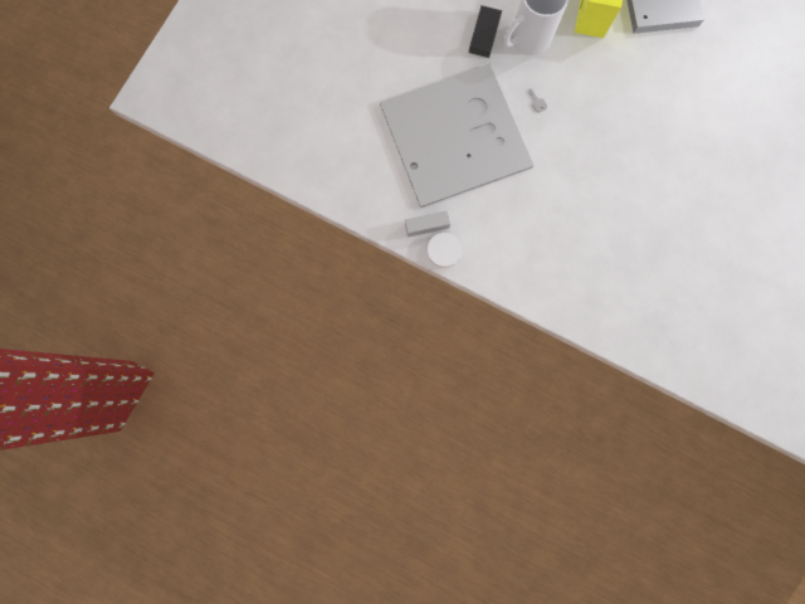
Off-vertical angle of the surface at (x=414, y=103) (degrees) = 90
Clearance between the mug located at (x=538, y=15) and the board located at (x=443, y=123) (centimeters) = 4.0
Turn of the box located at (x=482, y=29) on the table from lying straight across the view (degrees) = 75
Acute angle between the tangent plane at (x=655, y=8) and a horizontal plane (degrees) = 0
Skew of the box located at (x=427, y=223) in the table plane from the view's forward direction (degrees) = 80
